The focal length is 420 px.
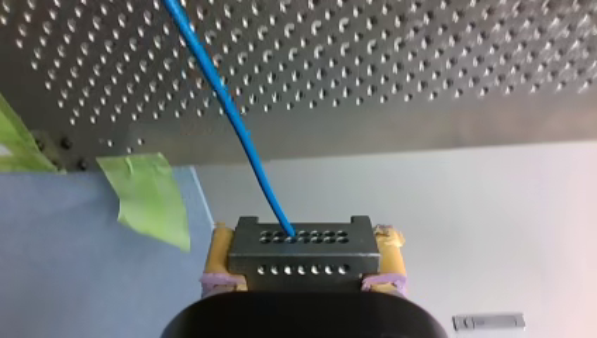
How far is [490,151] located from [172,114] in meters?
0.297

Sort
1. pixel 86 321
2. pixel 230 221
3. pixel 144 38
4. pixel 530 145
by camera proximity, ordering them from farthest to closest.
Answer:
pixel 86 321, pixel 230 221, pixel 530 145, pixel 144 38

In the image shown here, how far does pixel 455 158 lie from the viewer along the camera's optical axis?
411mm

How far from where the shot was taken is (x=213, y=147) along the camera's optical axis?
405 millimetres

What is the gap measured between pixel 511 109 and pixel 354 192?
0.560 ft

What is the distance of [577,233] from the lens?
0.515 meters

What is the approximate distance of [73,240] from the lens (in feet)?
1.713

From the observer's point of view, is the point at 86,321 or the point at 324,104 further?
the point at 86,321

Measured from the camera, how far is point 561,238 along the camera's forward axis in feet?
1.711

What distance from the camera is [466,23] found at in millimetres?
307

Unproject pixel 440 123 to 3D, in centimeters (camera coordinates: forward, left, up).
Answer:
(37.6, -12.4, 5.1)

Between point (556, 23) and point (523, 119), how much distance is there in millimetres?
90

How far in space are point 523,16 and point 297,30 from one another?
0.527 feet

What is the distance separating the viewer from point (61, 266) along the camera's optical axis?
556mm

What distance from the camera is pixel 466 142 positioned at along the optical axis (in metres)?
0.393

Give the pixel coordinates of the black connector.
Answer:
(303, 255)

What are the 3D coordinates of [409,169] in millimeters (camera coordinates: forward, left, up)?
(426, -109, 11)

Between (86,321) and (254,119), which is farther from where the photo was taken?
(86,321)
